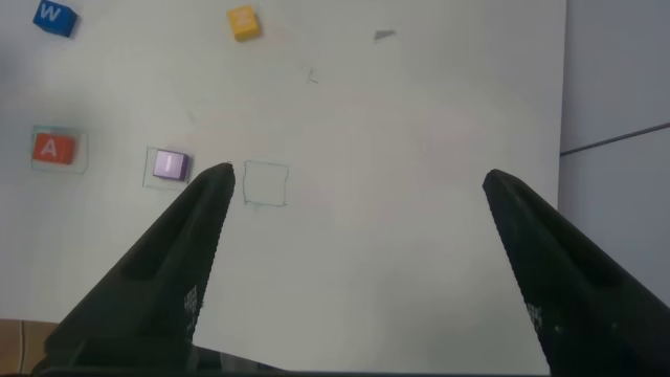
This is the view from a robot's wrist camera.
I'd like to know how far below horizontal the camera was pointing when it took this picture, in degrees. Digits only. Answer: 82
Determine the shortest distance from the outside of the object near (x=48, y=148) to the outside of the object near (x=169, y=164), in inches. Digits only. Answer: 4
